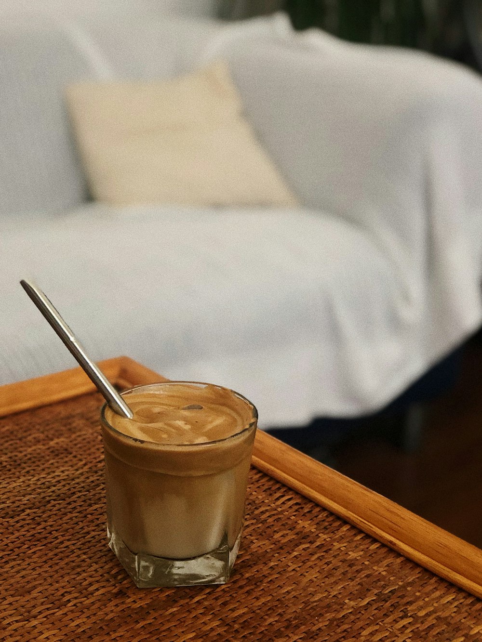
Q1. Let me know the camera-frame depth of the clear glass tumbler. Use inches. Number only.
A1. 25.1

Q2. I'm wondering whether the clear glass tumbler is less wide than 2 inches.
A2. No.

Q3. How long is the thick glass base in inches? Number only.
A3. 2.5

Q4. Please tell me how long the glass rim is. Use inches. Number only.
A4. 3.5

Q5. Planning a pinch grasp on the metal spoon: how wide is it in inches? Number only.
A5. 0.3

